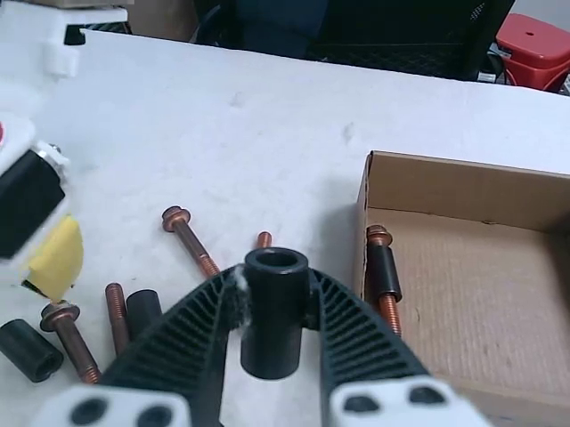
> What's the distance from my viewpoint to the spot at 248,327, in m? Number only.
0.127
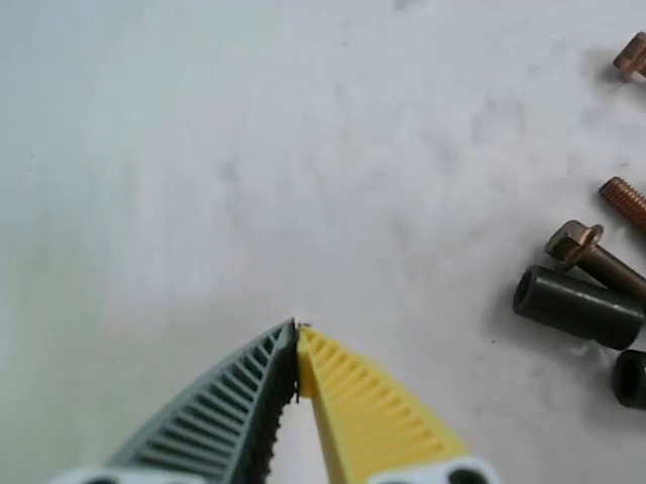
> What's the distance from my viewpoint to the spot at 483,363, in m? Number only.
0.153
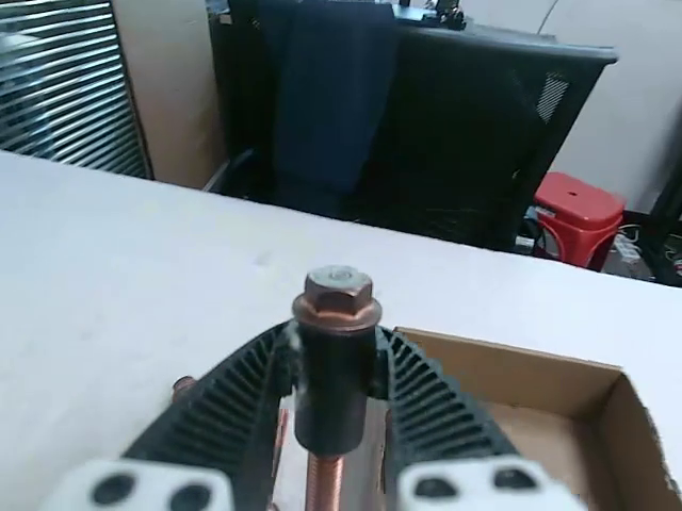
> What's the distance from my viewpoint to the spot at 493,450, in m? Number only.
0.085
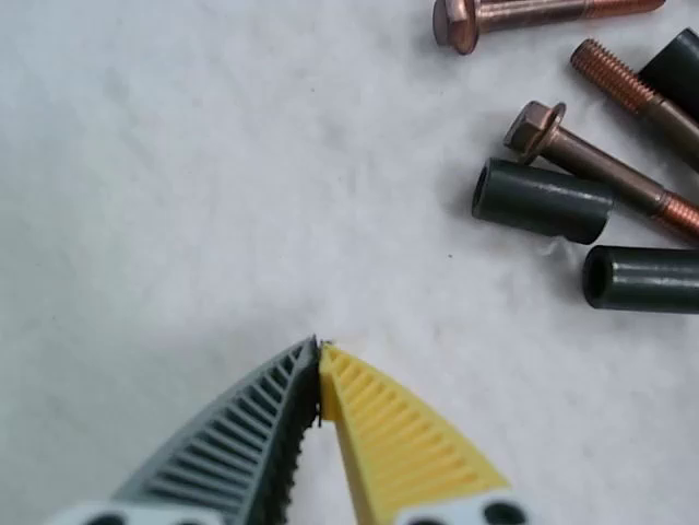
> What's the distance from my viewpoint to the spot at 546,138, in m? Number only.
0.140
